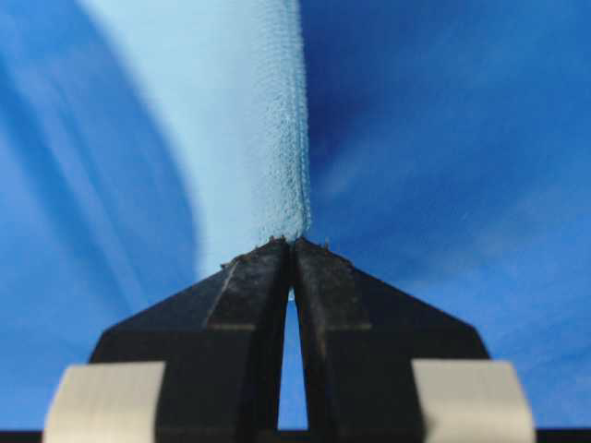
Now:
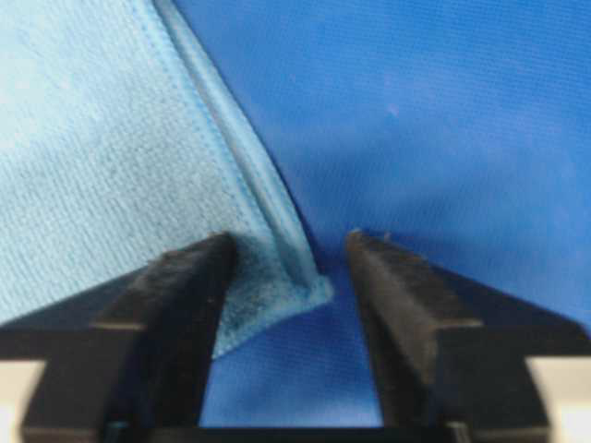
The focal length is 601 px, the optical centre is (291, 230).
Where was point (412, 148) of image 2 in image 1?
out of view
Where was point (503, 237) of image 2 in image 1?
out of view
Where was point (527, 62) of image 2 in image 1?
out of view
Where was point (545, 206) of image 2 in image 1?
out of view
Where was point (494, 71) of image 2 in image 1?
out of view
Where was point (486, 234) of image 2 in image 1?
out of view
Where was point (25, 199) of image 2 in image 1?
out of view
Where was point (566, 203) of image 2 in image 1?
out of view
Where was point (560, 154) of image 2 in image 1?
out of view
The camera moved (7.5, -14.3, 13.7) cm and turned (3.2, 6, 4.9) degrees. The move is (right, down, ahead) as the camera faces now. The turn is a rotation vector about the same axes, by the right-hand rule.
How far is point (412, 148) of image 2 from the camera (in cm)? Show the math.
Match in image 1: out of view, so can't triangulate
Estimated depth ≈ 15.8 cm
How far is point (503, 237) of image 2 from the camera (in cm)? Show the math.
Match in image 1: out of view, so can't triangulate
Estimated depth ≈ 15.7 cm
